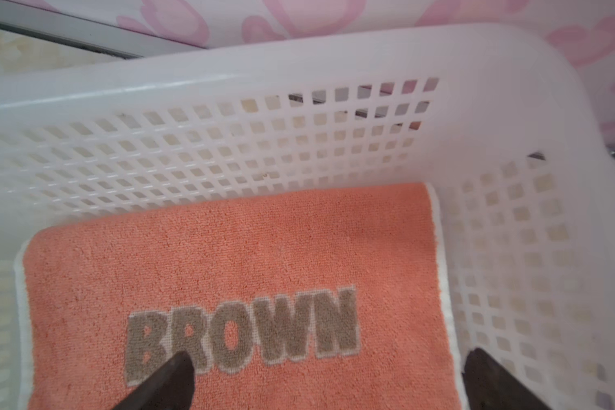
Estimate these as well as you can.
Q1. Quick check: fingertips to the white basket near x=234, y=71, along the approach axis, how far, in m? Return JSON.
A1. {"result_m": 0.060}

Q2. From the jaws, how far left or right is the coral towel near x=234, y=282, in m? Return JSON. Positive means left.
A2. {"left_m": 0.057}

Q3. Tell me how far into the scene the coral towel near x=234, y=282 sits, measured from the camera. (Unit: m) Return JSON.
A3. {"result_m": 0.176}

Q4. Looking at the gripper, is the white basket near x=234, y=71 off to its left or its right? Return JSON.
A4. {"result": "left"}

